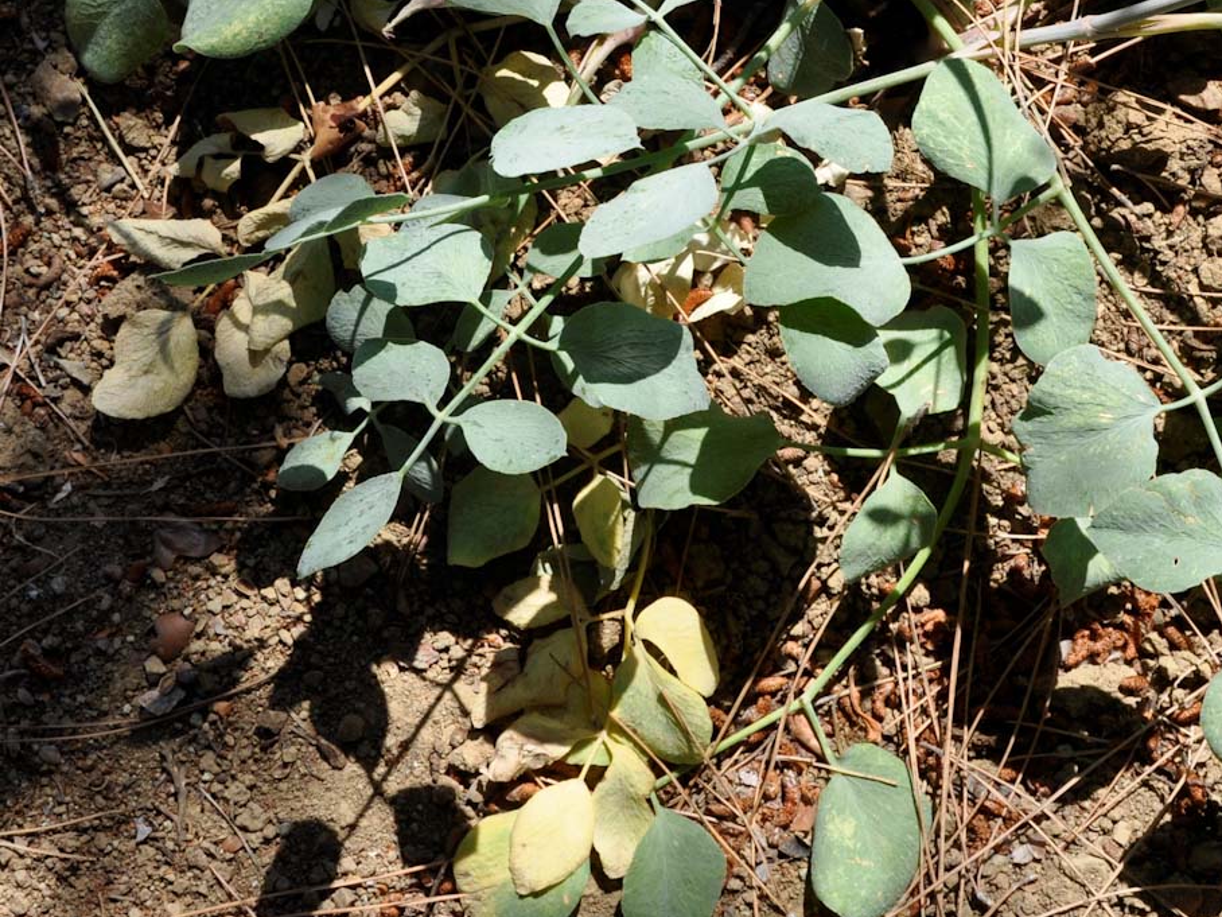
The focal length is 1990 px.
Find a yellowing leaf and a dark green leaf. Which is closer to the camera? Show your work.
Yellowing leaf: at (622, 809), depth ≈ 49.5 cm
Dark green leaf: at (829, 261), depth ≈ 44.9 cm
Compare the depths: 44.9 < 49.5
Closer: dark green leaf
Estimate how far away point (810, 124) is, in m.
0.426
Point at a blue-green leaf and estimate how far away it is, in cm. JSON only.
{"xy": [697, 457], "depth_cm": 48.6}
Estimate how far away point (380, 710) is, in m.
0.507
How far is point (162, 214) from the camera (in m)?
0.521
